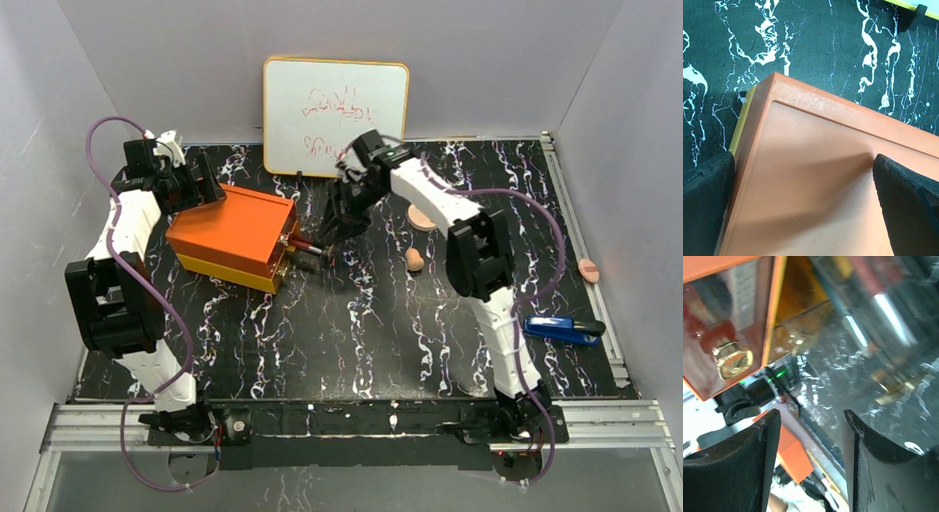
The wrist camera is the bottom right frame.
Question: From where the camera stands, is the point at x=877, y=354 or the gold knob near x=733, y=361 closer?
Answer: gold knob near x=733, y=361

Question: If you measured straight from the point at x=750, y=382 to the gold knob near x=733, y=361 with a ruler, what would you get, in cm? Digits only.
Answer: 39.5

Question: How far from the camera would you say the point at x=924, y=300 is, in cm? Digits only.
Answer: 14.8

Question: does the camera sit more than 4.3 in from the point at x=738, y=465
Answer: No.

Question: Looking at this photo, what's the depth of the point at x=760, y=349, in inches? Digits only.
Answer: 8.1

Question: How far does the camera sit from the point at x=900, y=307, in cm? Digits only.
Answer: 16.6

